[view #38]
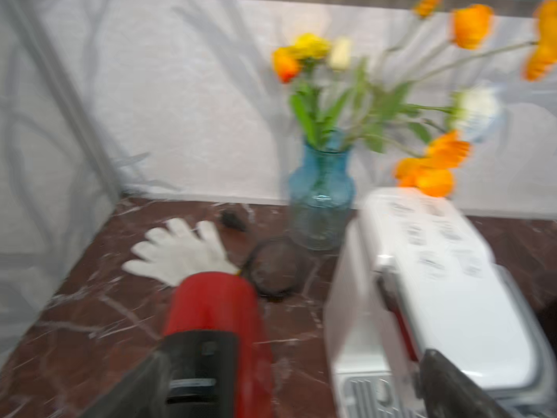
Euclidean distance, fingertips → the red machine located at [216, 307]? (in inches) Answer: 5.8 inches
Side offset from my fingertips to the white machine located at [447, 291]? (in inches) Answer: Right: 4.5 inches
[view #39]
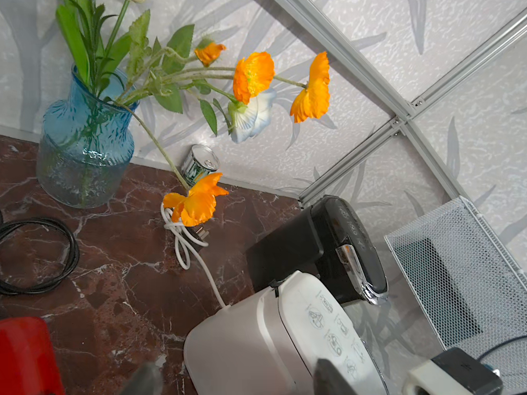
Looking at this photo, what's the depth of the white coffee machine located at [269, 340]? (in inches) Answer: 12.2 inches
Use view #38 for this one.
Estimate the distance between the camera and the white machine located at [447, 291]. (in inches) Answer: 7.6 inches
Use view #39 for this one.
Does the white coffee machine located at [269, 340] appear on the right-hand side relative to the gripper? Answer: Yes
